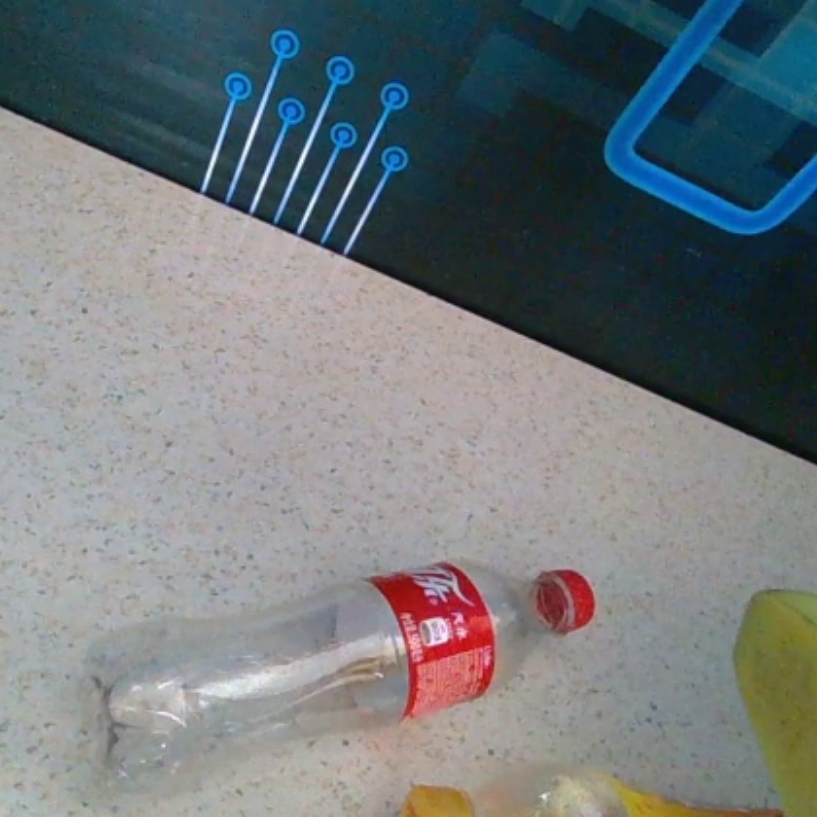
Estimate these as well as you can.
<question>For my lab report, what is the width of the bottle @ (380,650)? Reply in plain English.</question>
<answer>The true width of the bottle @ (380,650) is 2.3 inches.</answer>
